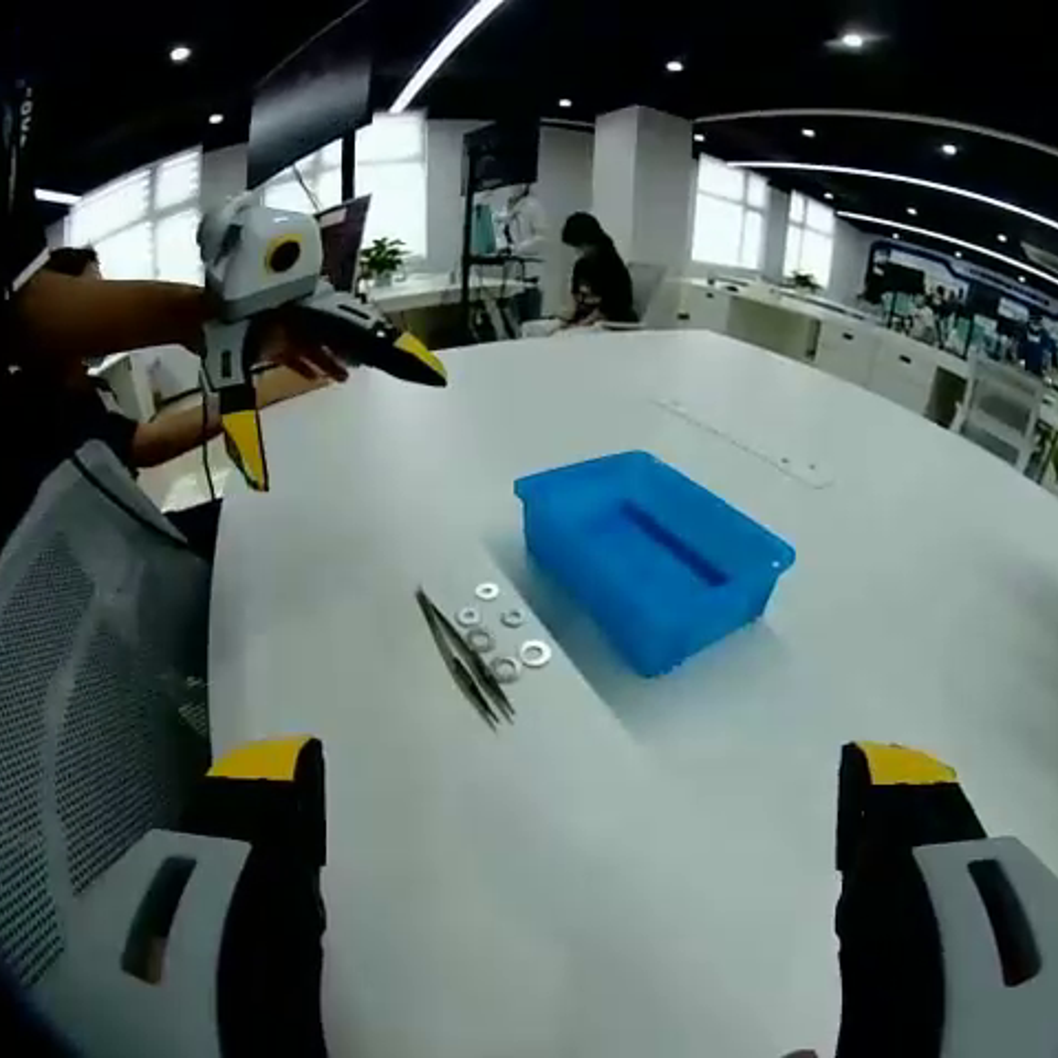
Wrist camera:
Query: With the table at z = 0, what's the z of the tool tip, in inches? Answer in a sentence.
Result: The tips are 3.6 in up.
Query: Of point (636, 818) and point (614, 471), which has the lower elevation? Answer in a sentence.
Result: Point (636, 818) is lower.
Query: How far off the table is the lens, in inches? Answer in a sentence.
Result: The camera is at 8.5 in.
